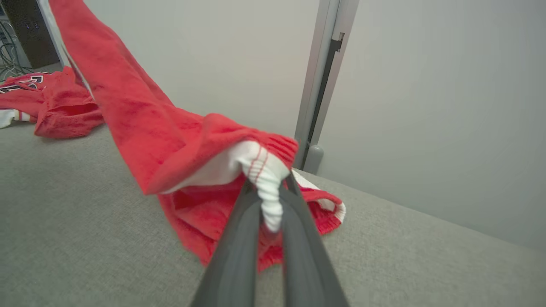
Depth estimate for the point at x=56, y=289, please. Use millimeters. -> 133 mm
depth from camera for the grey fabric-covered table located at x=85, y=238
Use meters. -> 0.165 m
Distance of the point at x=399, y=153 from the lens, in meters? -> 0.456 m
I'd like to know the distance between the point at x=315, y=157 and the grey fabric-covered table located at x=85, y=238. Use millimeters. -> 474 mm
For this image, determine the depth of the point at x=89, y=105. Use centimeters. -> 30.2 cm
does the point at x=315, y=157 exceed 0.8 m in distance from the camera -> No
